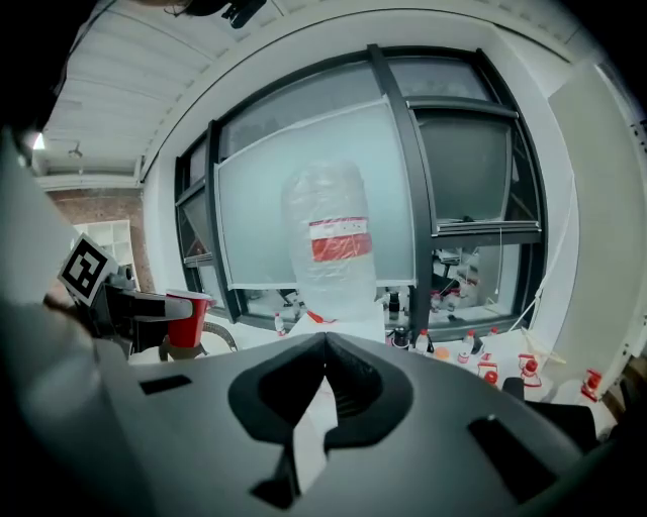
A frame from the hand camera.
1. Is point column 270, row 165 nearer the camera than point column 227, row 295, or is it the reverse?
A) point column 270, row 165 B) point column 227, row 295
A)
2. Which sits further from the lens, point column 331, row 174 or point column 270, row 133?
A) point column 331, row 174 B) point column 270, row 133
B)
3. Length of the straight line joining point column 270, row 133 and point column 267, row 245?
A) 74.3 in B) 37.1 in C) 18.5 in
B)
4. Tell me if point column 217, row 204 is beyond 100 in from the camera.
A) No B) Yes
A)
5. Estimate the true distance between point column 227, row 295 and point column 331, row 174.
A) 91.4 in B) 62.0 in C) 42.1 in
B)
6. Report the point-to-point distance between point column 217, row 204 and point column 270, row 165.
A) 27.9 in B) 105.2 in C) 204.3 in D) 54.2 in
A)
